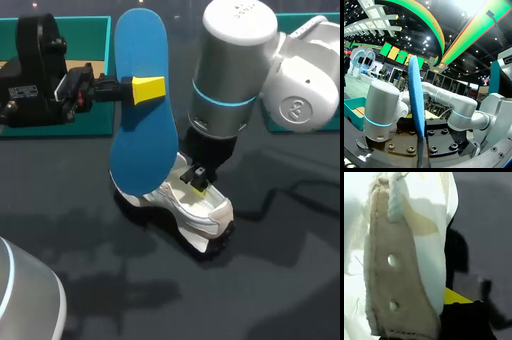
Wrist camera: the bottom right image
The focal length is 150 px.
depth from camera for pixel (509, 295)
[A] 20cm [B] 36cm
A
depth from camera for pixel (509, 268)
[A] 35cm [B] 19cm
B
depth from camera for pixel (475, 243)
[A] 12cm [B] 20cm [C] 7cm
B
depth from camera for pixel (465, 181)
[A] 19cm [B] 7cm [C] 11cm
A
